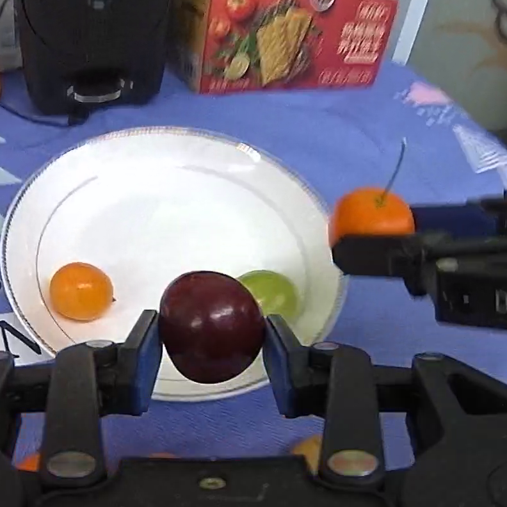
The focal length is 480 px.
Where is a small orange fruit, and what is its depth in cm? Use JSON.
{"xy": [80, 290], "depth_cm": 23.3}
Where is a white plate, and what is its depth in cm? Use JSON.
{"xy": [175, 184], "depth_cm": 32.9}
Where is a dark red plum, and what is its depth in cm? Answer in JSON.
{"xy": [212, 326], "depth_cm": 13.2}
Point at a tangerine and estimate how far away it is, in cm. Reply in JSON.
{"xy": [372, 216], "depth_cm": 18.4}
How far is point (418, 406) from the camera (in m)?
0.083
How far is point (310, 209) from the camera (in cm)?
30.8
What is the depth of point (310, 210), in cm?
30.7
